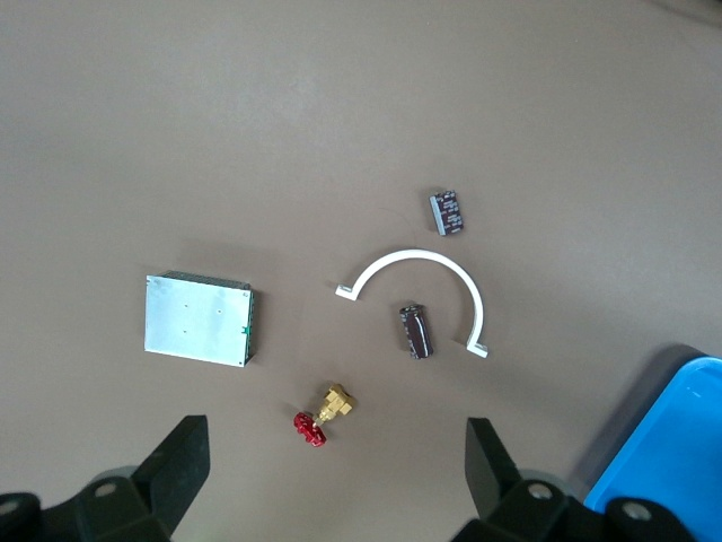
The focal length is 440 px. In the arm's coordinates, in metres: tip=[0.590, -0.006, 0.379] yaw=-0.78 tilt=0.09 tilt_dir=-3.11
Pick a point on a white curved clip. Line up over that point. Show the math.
White curved clip: pixel (475, 347)
Going straight down, the gripper lands at: (376, 277)
Error right in the image ≈ 0.119 m
Error up in the image ≈ -0.082 m
Image right, in the arm's axes = (cos(yaw), sin(yaw)) = (cos(-0.78), sin(-0.78)) = (0.711, -0.703)
Image up, in the arm's axes = (-sin(yaw), cos(yaw)) = (0.703, 0.711)
Move = error right × image right + error up × image up = 0.119 × (0.711, -0.703) + (-0.082) × (0.703, 0.711) = (0.027, -0.142) m
New position = tip + move = (0.590, -0.006) + (0.027, -0.142) = (0.617, -0.148) m
Length of the move = √(0.027² + (-0.142)²) = 0.145 m
Lined up before the move (within 0.02 m)? 0.145 ≥ 0.02, so no
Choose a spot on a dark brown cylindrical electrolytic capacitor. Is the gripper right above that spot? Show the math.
Dark brown cylindrical electrolytic capacitor: pixel (412, 315)
Going straight down, the gripper lands at: (376, 277)
Error right in the image ≈ 0.044 m
Error up in the image ≈ -0.043 m
Image right, in the arm's axes = (cos(yaw), sin(yaw)) = (cos(-0.78), sin(-0.78)) = (0.711, -0.703)
Image up, in the arm's axes = (-sin(yaw), cos(yaw)) = (0.703, 0.711)
Move = error right × image right + error up × image up = 0.044 × (0.711, -0.703) + (-0.043) × (0.703, 0.711) = (0.001, -0.062) m
New position = tip + move = (0.590, -0.006) + (0.001, -0.062) = (0.591, -0.068) m
Length of the move = √(0.001² + (-0.062)²) = 0.062 m
Lined up (within 0.02 m)? 0.062 ≥ 0.02, so no
